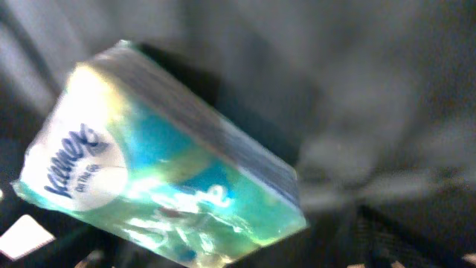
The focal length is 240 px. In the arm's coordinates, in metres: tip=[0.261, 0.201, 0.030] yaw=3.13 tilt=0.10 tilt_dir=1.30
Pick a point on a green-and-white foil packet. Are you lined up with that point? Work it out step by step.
Green-and-white foil packet: at (143, 164)
Spot straight below the gripper: (236, 220)
Error right in the image ≈ -0.023 m
Error up in the image ≈ 0.039 m
Image right, in the arm's axes = (cos(yaw), sin(yaw)) = (cos(3.13), sin(3.13)) = (-1.000, 0.012)
Image up, in the arm's axes = (-sin(yaw), cos(yaw)) = (-0.012, -1.000)
Move = error right · image right + error up · image up = -0.023 · (-1.000, 0.012) + 0.039 · (-0.012, -1.000) = (0.023, -0.039) m
Target = tip + move = (0.261, 0.201) + (0.023, -0.039) = (0.284, 0.162) m
Distance to move = √(0.023² + (-0.039)²) = 0.045 m
Lined up (within 0.02 m)? 0.045 ≥ 0.02, so no
